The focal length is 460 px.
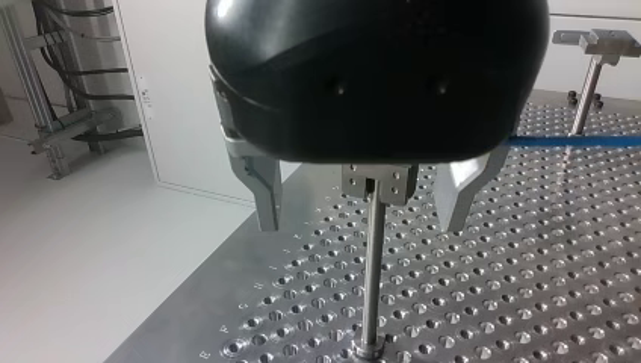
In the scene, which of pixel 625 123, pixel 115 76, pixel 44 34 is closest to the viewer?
pixel 625 123

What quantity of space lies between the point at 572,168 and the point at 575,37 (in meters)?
0.68

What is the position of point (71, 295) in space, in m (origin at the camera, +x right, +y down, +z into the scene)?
(-0.706, 0.278, 1.283)

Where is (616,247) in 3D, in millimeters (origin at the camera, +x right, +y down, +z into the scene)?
(216, 38, 342)

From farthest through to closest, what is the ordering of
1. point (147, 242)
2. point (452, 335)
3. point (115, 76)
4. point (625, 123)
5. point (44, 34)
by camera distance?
1. point (115, 76)
2. point (44, 34)
3. point (147, 242)
4. point (625, 123)
5. point (452, 335)

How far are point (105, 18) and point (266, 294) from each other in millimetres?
1801

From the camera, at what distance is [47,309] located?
1.24 meters

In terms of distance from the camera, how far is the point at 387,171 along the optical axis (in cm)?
19.6

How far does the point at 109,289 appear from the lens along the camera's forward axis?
1.30m

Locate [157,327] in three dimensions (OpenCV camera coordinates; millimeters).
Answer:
(-101, 79, 277)

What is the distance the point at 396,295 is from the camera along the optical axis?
0.982 feet

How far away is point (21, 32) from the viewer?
1.58 meters

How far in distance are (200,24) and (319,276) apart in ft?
3.93

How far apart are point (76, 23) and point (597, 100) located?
1.81 metres

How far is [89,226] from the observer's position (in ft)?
5.09

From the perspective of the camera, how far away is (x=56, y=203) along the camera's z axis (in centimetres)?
167.7

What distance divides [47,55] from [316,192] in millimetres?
1734

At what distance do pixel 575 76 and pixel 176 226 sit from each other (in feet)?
4.03

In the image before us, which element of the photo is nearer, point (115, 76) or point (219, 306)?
point (219, 306)

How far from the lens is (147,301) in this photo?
1.25m

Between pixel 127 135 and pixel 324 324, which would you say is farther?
pixel 127 135

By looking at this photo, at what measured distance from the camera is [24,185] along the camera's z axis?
5.883 feet
